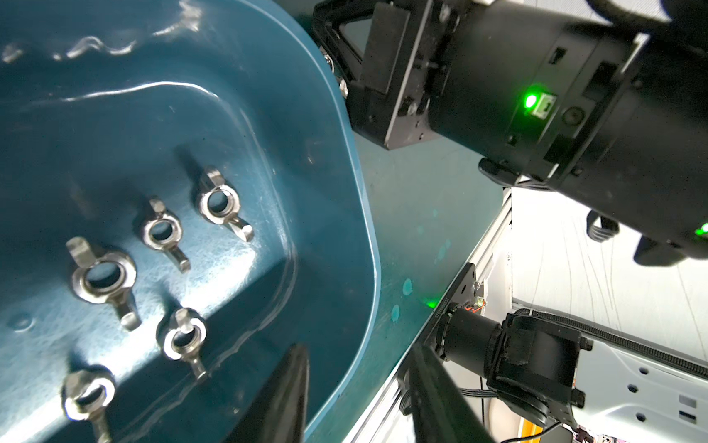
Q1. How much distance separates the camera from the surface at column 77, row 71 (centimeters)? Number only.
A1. 10

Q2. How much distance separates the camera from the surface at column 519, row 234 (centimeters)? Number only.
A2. 55

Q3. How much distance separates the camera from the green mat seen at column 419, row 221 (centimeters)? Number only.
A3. 30

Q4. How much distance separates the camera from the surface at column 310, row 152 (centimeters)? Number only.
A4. 13

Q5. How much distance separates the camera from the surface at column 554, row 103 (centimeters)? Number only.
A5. 9

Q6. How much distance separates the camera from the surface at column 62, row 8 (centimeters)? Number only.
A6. 7

